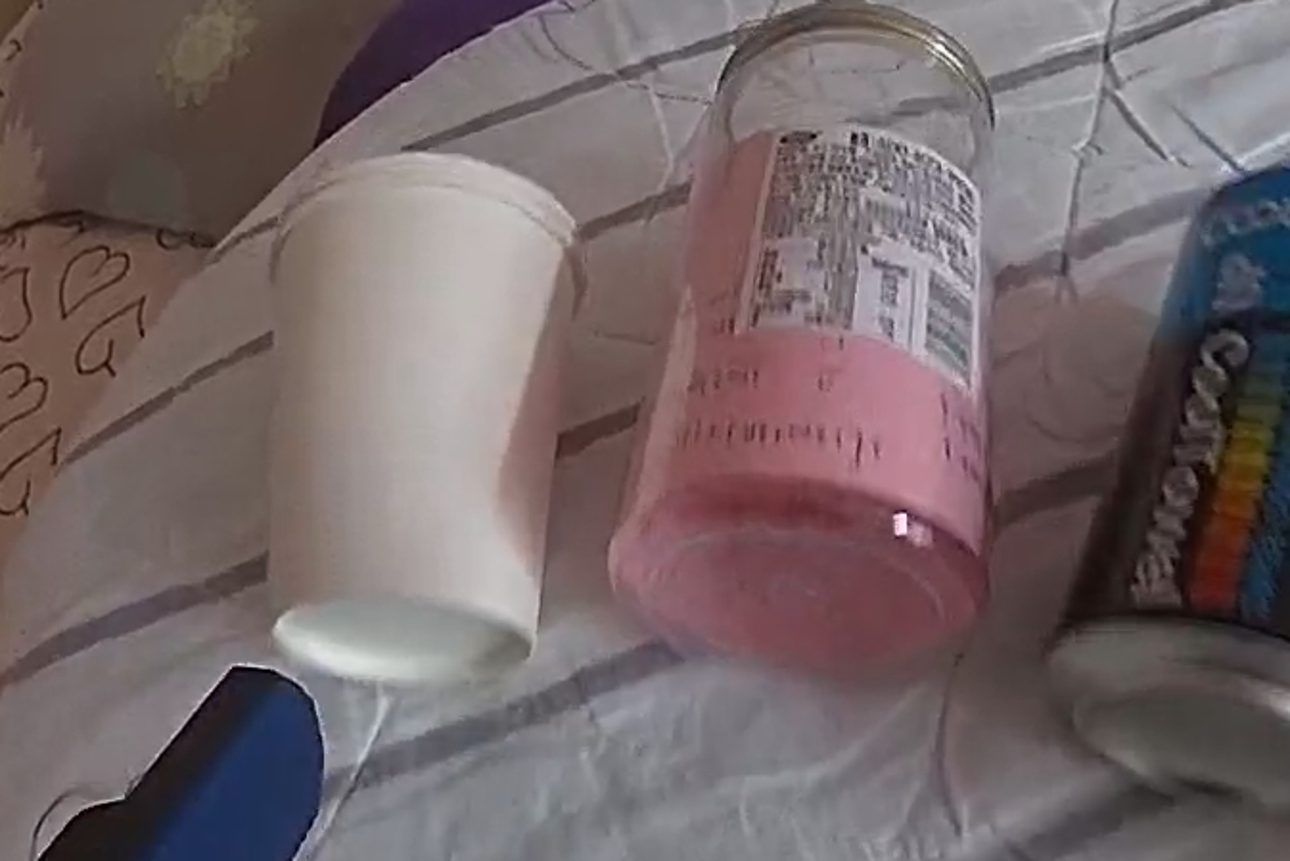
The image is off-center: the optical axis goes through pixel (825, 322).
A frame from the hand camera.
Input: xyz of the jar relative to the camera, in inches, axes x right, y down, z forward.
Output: (0.0, 1.1, 7.4)
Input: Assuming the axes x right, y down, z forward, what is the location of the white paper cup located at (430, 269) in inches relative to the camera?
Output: (-2.9, -0.6, 8.8)
